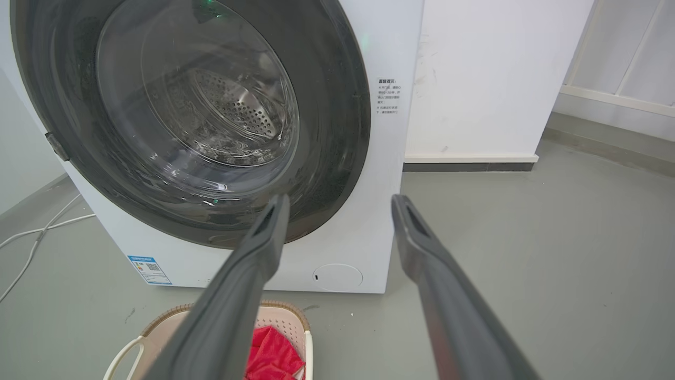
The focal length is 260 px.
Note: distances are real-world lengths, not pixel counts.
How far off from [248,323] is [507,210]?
1.007 m

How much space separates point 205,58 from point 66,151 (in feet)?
0.880

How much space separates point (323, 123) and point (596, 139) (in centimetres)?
145.4

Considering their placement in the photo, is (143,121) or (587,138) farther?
(587,138)

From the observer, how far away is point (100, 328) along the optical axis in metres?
0.601

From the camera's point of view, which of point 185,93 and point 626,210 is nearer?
point 185,93

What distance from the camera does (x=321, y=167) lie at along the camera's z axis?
0.379 m

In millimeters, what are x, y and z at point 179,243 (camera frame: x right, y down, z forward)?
(-332, 122, 551)

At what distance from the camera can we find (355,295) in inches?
25.38

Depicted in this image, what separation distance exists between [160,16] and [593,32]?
60.81 inches

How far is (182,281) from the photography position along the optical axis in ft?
2.093

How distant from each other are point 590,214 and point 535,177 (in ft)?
0.766

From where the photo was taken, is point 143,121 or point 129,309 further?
point 129,309

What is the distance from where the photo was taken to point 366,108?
1.014 feet

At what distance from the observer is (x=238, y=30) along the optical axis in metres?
0.338

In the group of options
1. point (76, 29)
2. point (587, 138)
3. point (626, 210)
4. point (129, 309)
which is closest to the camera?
point (76, 29)

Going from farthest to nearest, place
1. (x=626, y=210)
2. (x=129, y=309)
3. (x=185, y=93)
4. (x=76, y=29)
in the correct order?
(x=626, y=210)
(x=129, y=309)
(x=185, y=93)
(x=76, y=29)

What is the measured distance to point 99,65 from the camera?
1.141ft

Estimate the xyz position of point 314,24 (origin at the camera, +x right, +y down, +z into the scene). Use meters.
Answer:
(-0.022, -0.168, 0.268)

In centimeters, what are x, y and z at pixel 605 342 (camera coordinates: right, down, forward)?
(58.4, 33.7, 52.2)

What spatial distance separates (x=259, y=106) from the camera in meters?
0.421

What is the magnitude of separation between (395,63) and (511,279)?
641 millimetres

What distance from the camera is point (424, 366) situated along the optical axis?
20.08 inches
